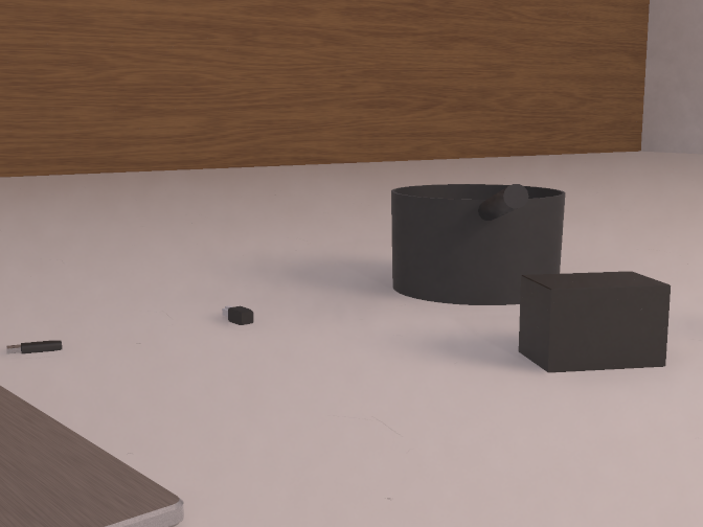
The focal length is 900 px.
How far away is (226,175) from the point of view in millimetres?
2861

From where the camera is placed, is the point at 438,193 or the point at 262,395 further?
the point at 438,193

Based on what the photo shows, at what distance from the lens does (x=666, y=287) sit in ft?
2.410

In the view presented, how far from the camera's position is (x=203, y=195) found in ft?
7.237

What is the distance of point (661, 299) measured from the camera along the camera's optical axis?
736 mm

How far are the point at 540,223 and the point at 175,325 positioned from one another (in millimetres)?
404

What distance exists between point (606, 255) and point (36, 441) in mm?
956

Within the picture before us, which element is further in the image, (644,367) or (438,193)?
(438,193)

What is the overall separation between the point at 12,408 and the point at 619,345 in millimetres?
469

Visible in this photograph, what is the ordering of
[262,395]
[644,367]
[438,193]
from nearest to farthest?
[262,395]
[644,367]
[438,193]

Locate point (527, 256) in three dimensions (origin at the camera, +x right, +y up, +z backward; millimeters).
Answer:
(190, 7, -975)

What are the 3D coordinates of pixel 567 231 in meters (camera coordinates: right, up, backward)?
(0.372, 0.055, -1.557)

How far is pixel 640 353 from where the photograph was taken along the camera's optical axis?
740mm

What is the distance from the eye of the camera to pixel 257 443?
0.571m

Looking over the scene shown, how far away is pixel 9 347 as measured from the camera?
773 mm

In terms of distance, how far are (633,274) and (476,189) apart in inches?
15.35

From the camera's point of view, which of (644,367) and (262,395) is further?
(644,367)

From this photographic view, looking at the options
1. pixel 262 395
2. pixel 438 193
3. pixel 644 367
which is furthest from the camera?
pixel 438 193

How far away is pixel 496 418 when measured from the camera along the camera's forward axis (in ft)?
2.035

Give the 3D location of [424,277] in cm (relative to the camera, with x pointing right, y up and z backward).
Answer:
(8.0, -1.6, -99.5)

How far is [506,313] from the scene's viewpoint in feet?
3.081

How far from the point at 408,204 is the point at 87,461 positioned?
563 millimetres

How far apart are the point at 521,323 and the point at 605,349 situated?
77 mm
